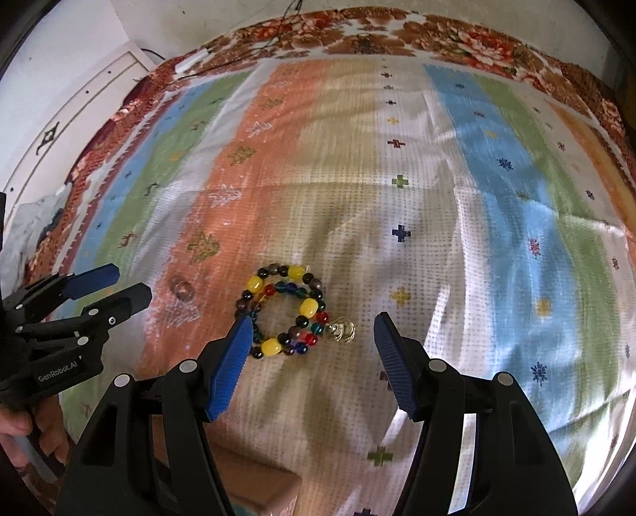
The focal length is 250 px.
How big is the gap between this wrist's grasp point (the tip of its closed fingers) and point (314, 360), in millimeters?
51

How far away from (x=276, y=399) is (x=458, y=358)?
0.136m

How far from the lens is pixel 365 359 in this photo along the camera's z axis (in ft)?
0.519

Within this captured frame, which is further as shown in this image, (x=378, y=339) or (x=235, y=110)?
(x=235, y=110)

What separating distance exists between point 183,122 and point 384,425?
0.559 metres

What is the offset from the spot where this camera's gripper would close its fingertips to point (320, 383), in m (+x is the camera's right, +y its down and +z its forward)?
(0.002, 0.050, 0.027)

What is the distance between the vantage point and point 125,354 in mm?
183

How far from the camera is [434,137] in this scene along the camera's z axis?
243 mm

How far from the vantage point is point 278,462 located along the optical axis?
132 mm

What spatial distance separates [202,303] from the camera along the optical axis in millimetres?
202

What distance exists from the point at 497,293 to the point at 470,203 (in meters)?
0.088

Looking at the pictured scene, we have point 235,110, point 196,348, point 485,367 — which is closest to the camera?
point 485,367

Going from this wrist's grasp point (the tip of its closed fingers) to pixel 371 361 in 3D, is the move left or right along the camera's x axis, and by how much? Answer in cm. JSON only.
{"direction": "right", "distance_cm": 3.7}

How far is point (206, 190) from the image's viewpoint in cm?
26.8

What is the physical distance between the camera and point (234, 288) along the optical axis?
0.669 ft

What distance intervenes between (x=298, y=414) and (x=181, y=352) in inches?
4.55

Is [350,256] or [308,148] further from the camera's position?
[308,148]

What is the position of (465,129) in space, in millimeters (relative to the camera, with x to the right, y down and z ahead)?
(197, -174, 245)

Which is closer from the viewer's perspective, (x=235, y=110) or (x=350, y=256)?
(x=350, y=256)

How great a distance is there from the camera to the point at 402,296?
0.568 feet

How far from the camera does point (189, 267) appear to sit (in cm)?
22.1

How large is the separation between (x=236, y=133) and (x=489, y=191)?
34.0 cm

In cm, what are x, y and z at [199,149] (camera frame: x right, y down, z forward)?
(-18.0, -17.0, 31.5)

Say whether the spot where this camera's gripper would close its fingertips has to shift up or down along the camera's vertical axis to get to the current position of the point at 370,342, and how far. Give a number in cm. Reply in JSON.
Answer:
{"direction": "down", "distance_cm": 2.2}

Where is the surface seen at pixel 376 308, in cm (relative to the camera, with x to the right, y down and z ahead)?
(4.3, 3.5, 17.3)

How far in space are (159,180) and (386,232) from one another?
0.326m

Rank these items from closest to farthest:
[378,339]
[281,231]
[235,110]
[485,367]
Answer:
[378,339]
[485,367]
[281,231]
[235,110]
